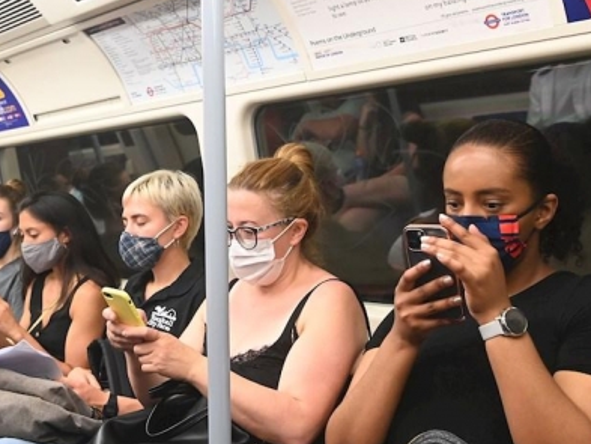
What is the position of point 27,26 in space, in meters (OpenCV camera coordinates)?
(-1.31, -0.96, 4.16)

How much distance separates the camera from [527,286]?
2061 millimetres

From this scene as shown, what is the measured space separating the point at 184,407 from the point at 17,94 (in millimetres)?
3115

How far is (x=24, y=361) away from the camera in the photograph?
280 centimetres

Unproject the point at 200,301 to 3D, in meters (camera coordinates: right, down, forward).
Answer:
(-0.33, 0.27, 2.94)

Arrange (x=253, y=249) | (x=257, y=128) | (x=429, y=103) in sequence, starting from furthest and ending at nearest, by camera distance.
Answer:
(x=257, y=128) > (x=429, y=103) > (x=253, y=249)

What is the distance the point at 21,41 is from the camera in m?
4.34

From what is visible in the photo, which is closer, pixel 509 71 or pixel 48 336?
pixel 509 71

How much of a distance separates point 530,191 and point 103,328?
74.9 inches

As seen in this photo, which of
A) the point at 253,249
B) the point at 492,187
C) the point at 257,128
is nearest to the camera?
the point at 492,187

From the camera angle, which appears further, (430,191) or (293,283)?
(430,191)

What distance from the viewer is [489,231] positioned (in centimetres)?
192

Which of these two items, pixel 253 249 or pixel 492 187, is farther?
pixel 253 249

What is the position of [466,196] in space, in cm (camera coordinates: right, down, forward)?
(39, -6, 202)

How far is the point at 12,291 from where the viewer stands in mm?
3867

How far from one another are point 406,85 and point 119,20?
145 centimetres

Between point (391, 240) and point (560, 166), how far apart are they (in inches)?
44.0

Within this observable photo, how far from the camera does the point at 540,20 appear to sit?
2445 millimetres

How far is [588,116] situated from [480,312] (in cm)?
102

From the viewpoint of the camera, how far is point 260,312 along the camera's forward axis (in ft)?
8.27

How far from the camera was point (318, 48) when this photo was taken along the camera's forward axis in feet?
10.1

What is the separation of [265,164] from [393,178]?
74 centimetres

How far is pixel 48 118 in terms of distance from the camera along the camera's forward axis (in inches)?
187
